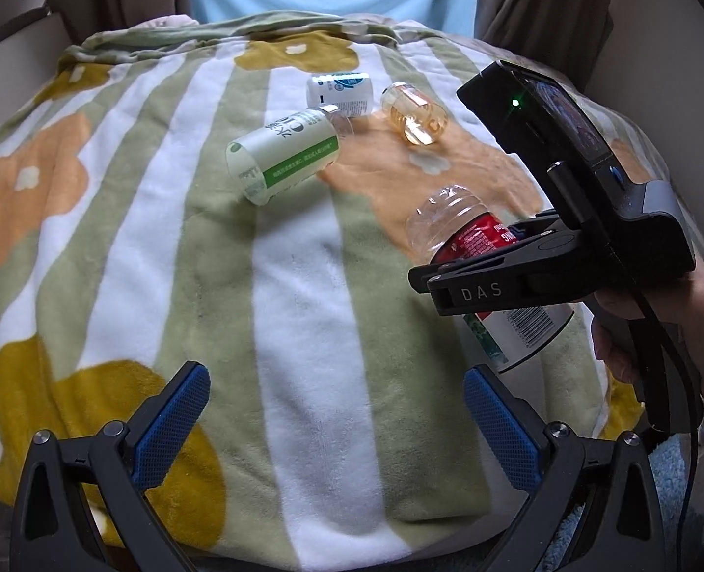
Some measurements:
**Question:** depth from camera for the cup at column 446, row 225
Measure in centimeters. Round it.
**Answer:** 19 cm.

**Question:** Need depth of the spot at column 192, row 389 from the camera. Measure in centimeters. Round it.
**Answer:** 10 cm.

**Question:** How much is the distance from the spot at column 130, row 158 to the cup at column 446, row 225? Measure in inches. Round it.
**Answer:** 15 in.

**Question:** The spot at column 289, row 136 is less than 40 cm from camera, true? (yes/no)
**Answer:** Yes.

